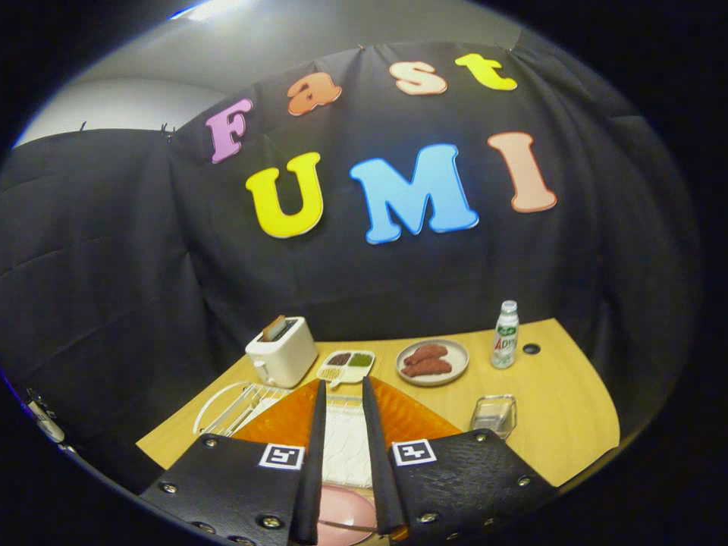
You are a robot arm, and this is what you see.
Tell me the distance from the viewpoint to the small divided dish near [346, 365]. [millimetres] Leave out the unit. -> 683
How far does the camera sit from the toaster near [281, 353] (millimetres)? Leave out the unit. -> 598
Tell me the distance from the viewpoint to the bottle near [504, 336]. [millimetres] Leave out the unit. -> 496
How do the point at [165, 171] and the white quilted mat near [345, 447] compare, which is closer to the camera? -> white quilted mat near [345, 447]
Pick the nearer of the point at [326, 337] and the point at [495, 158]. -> point at [495, 158]
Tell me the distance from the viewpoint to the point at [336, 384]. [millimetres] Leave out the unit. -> 591
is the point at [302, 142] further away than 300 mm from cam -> yes
